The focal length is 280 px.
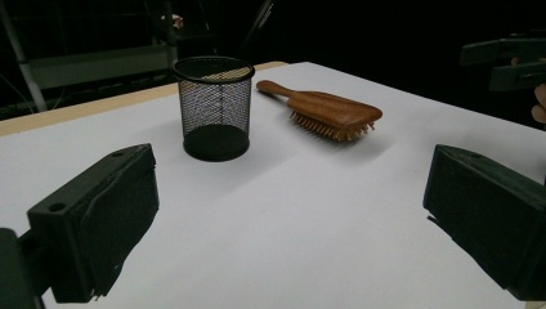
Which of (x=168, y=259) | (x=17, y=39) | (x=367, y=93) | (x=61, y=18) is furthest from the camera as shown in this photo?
(x=61, y=18)

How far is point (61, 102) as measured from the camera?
163.8cm

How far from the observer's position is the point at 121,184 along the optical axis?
0.073m

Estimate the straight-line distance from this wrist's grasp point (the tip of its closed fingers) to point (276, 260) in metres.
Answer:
0.141

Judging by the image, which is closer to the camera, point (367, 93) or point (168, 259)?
point (168, 259)

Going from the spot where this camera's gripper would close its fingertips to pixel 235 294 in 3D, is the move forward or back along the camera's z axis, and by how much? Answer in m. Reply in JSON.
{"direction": "forward", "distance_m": 0.087}

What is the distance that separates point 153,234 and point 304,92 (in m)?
0.290

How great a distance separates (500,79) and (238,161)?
28.7cm

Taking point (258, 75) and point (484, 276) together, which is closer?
point (484, 276)

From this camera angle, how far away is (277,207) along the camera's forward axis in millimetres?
274

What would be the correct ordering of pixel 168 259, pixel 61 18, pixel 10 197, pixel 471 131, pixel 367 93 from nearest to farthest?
pixel 168 259 < pixel 10 197 < pixel 471 131 < pixel 367 93 < pixel 61 18

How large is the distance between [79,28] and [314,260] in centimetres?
192.6

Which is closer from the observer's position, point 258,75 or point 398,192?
point 398,192

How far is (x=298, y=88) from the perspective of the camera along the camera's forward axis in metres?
0.553

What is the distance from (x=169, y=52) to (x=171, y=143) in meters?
1.629

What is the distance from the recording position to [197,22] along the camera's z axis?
2.108 meters

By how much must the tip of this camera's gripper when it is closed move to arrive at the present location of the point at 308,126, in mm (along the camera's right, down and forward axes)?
(42, -42, 295)

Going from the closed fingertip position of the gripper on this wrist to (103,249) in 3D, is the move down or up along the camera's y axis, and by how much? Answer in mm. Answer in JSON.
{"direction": "down", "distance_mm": 20}

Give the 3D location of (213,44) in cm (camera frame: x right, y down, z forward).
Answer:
(-45.6, -84.1, 212.6)

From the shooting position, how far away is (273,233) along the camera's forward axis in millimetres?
248

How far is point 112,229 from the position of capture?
69mm

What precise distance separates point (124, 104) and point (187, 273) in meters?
0.367

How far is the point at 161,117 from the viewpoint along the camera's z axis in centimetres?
40.8

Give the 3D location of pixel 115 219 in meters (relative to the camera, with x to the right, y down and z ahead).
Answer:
(-0.040, 0.016, 0.070)

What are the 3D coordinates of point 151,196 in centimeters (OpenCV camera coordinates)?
(-3.8, 1.3, 8.8)

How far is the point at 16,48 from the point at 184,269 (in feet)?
5.023

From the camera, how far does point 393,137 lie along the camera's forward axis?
0.417 m
